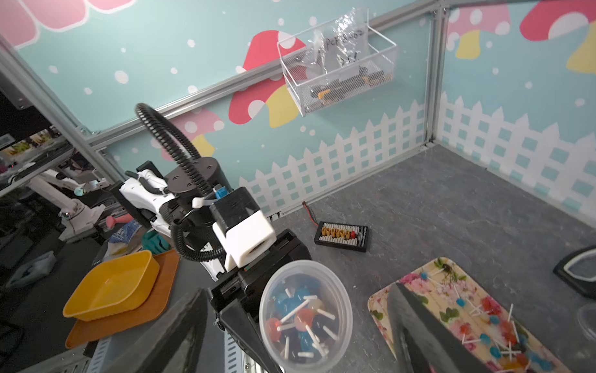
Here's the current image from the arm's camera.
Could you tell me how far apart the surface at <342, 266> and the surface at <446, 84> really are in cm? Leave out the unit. 65.6
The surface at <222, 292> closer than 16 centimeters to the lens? No
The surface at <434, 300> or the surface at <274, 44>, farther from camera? surface at <274, 44>
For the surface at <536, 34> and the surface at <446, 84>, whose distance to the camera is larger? surface at <446, 84>
